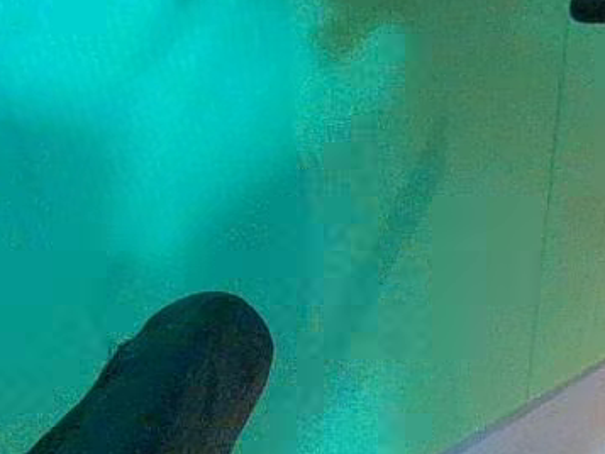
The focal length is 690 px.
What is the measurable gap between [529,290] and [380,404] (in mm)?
92

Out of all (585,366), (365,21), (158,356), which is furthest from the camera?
(585,366)

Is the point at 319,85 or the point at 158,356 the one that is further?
the point at 319,85

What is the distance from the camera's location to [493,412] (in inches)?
14.62

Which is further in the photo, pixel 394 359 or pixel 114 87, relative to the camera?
pixel 394 359

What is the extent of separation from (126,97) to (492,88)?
5.27 inches

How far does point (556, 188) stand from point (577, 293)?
7.8 cm

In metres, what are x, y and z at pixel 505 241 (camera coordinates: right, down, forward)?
(0.092, 0.006, 0.304)

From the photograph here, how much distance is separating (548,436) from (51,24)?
369 millimetres

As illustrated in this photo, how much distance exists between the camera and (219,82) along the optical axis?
209 mm

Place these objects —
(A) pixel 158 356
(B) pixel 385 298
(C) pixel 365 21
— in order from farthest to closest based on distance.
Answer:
(B) pixel 385 298 > (C) pixel 365 21 > (A) pixel 158 356

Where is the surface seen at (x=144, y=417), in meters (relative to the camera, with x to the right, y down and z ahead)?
(-0.016, 0.019, 0.070)

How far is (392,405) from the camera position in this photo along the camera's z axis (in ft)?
1.060

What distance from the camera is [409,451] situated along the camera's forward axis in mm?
352

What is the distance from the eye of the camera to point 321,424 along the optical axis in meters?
0.305

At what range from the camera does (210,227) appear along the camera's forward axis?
231 millimetres

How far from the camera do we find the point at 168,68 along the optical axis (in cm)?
20.1

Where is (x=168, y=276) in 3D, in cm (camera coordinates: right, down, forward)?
(-4.3, 1.7, 23.2)

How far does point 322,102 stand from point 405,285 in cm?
9.5

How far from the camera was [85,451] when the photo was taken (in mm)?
66

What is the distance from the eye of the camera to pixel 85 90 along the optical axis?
19.3 centimetres

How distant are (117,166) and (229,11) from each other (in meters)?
0.054

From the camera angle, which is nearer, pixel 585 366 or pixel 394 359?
pixel 394 359
